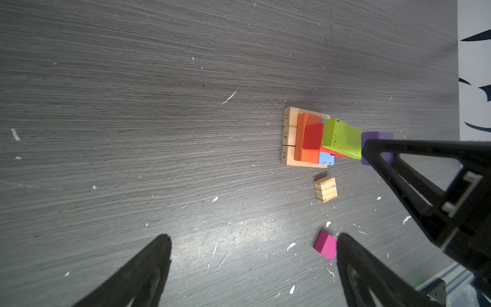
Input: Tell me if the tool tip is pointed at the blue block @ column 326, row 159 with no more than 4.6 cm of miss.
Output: no
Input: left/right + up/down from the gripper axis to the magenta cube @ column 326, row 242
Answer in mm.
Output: 116 right, 148 down
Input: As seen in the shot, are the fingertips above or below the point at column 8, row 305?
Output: above
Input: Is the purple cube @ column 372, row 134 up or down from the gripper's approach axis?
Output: up
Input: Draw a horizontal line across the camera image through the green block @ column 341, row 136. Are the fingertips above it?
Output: no
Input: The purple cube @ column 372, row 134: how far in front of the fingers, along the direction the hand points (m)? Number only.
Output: 0.085
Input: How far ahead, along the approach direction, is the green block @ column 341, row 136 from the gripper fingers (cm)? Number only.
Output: 11.0
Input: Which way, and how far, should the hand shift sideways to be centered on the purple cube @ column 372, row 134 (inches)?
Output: 4.5 right
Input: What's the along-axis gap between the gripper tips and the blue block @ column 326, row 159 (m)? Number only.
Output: 0.145
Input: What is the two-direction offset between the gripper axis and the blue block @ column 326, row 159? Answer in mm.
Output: 108 right, 34 down
